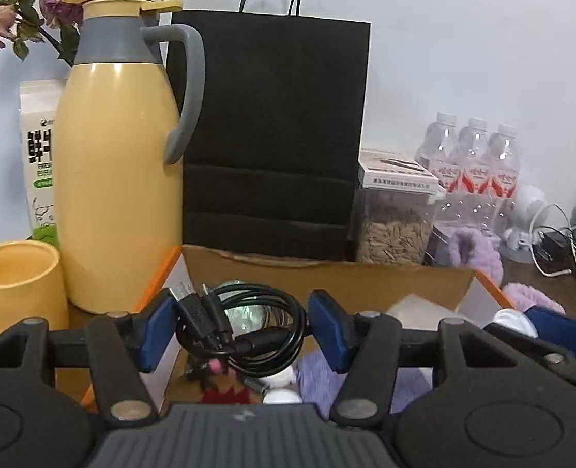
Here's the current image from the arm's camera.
[request] Please determine whether the box near (351, 276) is closer to the camera than the surface at (435, 189). (yes/no)
[reply] Yes.
[request] Distance of the surface at (573, 122) from the lens?
[reply] About 0.588 meters.
[request] I'm checking: the surface at (82, 290) further than 0.8 meters from the camera? (yes/no)
[reply] No.
[request] How far away from the viewer does the surface at (79, 286) sit?
[reply] About 0.345 meters.
[request] How far back from the lens is the surface at (77, 376)?
[reply] About 0.275 meters.
